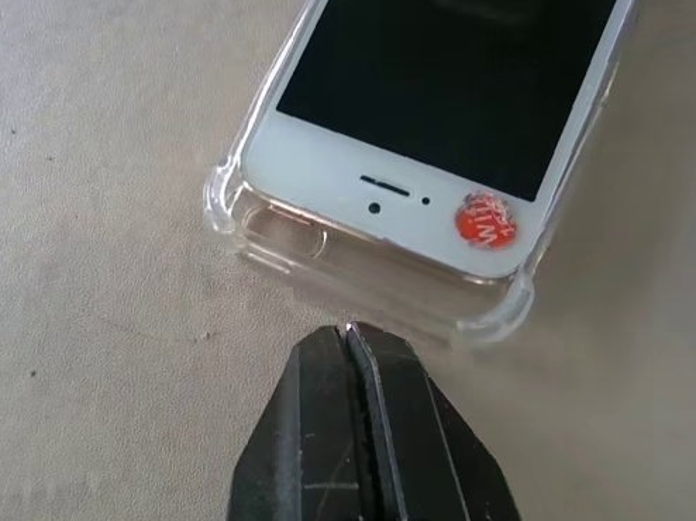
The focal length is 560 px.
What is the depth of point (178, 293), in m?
0.111
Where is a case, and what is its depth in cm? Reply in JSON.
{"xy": [410, 294], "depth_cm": 10.6}
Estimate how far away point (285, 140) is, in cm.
10.7
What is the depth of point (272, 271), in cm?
11.1
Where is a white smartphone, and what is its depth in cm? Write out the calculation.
Pixel: (429, 109)
Endpoints: (302, 28), (582, 134)
Size in pixels = sqrt((582 - 302)^2 + (134 - 28)^2) = 299 px
Actual size: about 5.7 cm
Distance = focal length * actual size / size in pixels = 560 * 5.7 / 299 = 10.7 cm
